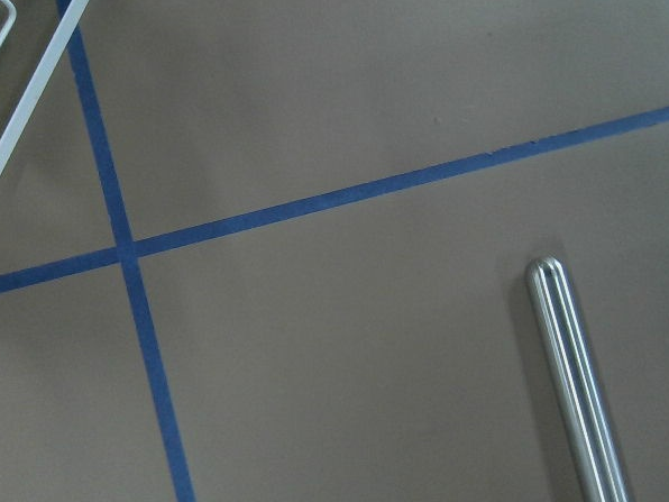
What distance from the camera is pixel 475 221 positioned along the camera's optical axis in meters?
0.336

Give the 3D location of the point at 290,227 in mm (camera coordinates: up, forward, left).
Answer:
(15, 324, 27)

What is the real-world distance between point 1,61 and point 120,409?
0.218 meters

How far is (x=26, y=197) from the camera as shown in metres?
0.309

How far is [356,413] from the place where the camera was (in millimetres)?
318

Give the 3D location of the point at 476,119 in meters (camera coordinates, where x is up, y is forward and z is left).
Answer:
(0.086, 0.343, -0.093)

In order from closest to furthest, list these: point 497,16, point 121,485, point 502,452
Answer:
1. point 121,485
2. point 502,452
3. point 497,16

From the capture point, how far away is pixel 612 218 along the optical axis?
0.347m

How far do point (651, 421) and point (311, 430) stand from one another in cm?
22.2

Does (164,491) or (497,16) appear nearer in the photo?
(164,491)

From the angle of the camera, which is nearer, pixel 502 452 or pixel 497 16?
pixel 502 452

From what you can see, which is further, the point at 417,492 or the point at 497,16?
the point at 497,16

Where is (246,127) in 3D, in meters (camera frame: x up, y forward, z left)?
(0.077, 0.326, 0.055)

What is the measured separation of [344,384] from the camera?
319mm

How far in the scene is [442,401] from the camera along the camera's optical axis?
324 millimetres

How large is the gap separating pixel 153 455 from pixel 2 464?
83mm

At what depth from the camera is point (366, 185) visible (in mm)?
331

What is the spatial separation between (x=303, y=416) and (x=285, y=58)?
0.223 meters

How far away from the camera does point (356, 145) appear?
13.10 inches

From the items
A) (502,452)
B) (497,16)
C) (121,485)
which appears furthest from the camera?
(497,16)

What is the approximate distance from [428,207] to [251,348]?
141mm

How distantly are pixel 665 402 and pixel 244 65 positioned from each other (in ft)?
1.147

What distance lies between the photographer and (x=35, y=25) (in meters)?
0.316
